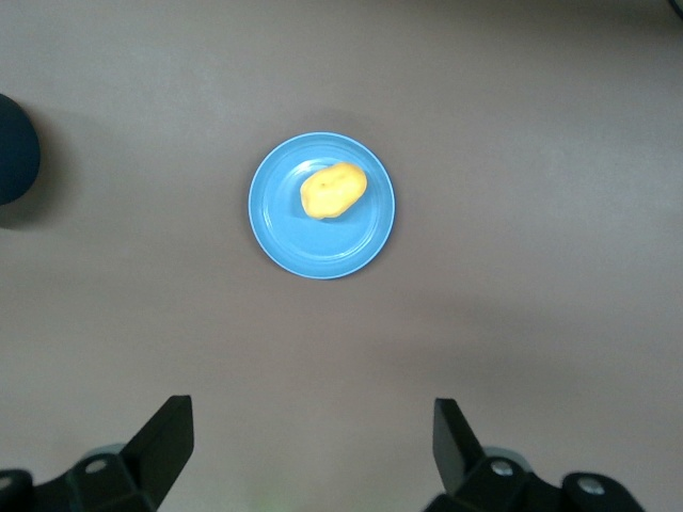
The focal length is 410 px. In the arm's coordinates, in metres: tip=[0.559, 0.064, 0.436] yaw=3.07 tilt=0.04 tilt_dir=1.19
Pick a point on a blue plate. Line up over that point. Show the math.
Blue plate: at (328, 248)
Where the gripper would land: (337, 253)
Error right in the image: about -0.013 m
Error up in the image: about 0.007 m
Image right, in the arm's axes = (cos(yaw), sin(yaw)) = (cos(3.07), sin(3.07)) = (-0.997, 0.072)
Image up, in the arm's axes = (-sin(yaw), cos(yaw)) = (-0.072, -0.997)
Move = error right * image right + error up * image up = -0.013 * (-0.997, 0.072) + 0.007 * (-0.072, -0.997) = (0.012, -0.008) m
New position = tip + move = (0.559, 0.064) + (0.012, -0.008) = (0.571, 0.056) m
Length of the move = sqrt(0.012^2 + (-0.008)^2) = 0.014 m
Lined up before the move (within 0.02 m)? 0.014 < 0.02, so yes
